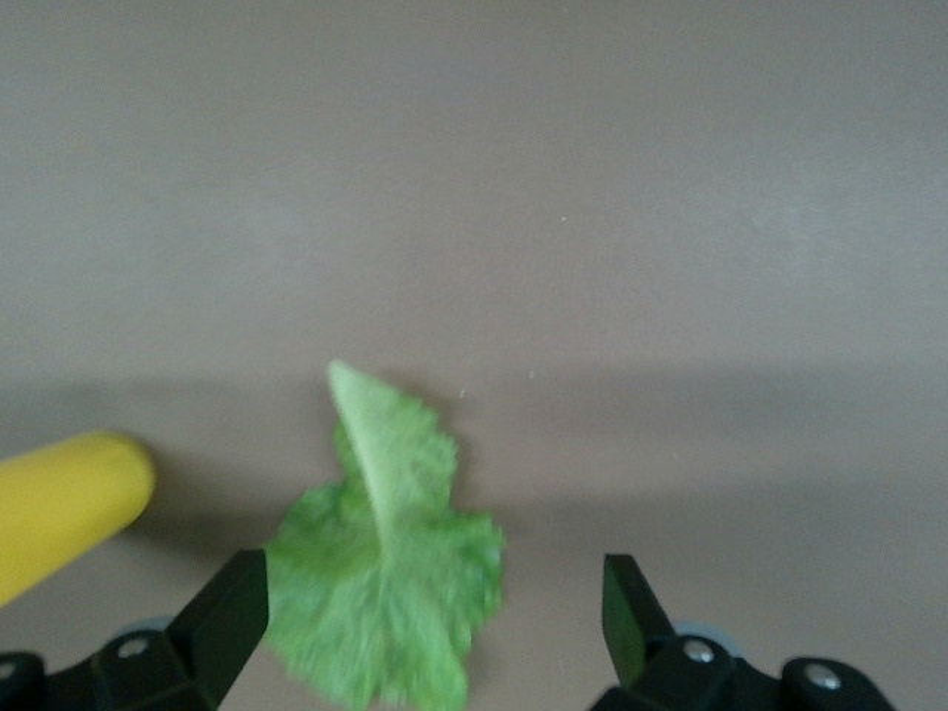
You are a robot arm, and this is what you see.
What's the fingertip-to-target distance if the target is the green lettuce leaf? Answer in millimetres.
104

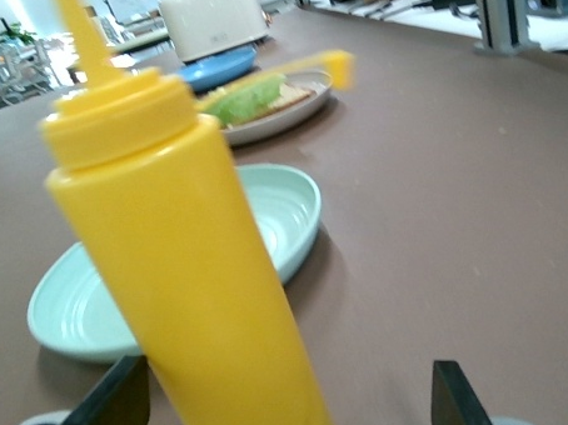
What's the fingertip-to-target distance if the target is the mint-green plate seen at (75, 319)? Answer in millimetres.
198

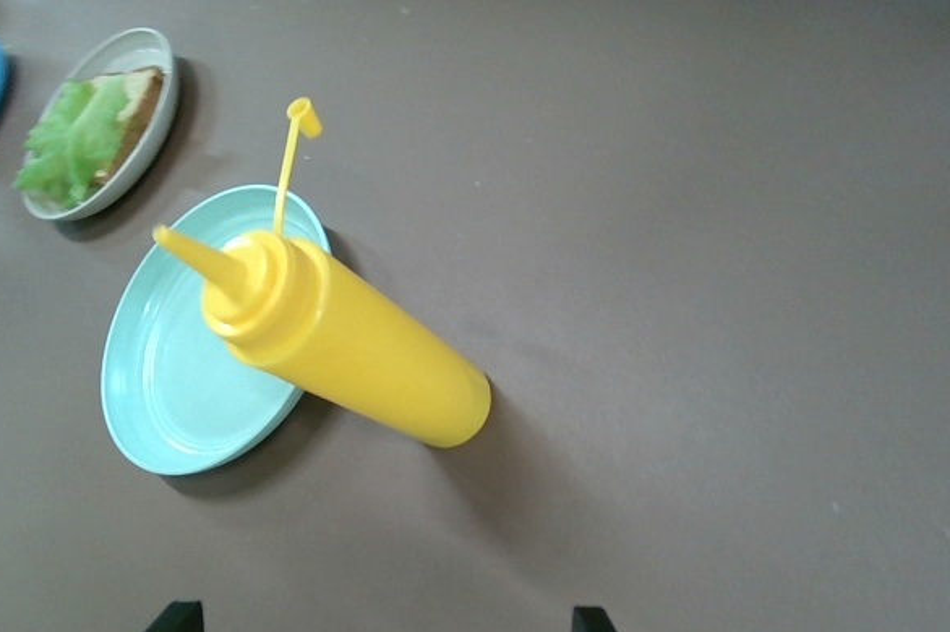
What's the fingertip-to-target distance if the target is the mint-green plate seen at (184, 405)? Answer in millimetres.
296

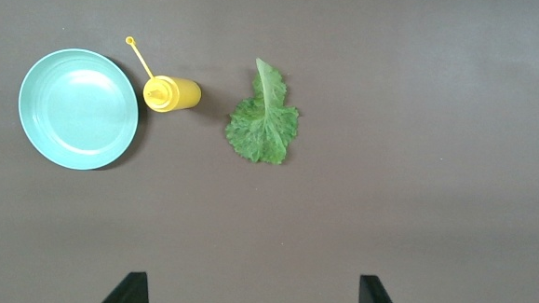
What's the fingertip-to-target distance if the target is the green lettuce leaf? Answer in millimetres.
449

